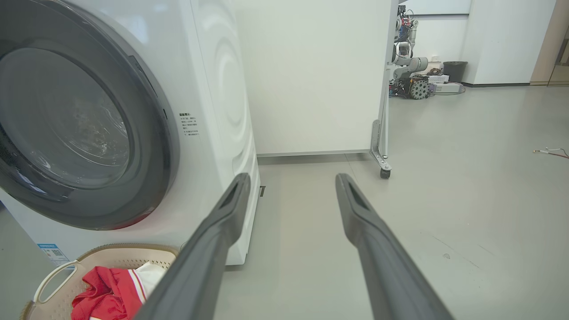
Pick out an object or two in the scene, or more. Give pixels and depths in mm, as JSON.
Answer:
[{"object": "basket", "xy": [126, 248], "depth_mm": 560}, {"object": "washing machine door", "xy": [66, 133], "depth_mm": 488}]

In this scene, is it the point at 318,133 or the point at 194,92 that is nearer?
the point at 194,92

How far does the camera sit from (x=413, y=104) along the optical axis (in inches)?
79.87

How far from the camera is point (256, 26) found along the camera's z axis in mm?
820

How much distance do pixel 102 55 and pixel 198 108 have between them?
0.526ft

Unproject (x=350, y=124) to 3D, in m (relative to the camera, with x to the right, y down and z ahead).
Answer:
(0.308, -0.243, 1.011)

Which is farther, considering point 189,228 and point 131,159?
point 189,228

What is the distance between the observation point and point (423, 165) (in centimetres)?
103.0

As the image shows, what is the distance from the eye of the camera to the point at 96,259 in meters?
0.56

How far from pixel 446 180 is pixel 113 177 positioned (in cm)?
116.0

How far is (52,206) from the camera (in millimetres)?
482

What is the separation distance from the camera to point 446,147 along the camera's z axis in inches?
45.93

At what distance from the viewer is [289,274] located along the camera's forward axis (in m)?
0.62

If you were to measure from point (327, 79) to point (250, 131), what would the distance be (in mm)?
393

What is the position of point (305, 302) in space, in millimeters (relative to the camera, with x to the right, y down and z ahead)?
(55, 318, 542)

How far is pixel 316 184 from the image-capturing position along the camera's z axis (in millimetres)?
1003

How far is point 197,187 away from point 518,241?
0.91 meters

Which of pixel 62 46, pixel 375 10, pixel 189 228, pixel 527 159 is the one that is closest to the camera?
pixel 62 46
